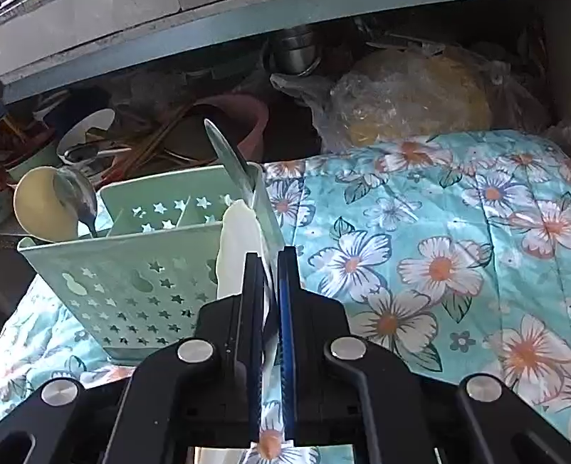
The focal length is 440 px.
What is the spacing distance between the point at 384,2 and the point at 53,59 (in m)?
0.330

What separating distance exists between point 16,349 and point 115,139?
42.7cm

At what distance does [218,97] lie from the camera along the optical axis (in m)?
0.787

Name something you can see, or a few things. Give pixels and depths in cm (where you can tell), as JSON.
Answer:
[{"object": "light green utensil caddy", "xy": [129, 258], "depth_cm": 26.4}, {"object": "white spatula", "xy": [236, 251]}, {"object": "floral quilt", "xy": [450, 258], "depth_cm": 32.8}, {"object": "metal spoon", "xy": [233, 159]}]

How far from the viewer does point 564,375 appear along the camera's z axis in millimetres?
225

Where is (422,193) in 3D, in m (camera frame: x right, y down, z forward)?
(0.128, -0.033, 0.396)

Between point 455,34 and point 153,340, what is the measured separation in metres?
0.572

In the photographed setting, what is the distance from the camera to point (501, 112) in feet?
1.717

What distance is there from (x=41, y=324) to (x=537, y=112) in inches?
26.13

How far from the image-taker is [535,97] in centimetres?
52.7

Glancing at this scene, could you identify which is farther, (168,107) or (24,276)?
(24,276)

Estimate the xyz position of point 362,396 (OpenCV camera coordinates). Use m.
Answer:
(0.014, 0.029, 0.073)

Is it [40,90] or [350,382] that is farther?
[40,90]

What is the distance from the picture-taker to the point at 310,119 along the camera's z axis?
755 mm

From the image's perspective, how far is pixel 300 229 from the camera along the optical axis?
1.354 ft

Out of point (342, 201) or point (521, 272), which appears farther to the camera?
point (342, 201)

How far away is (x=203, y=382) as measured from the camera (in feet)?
0.262

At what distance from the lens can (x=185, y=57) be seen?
79.2cm
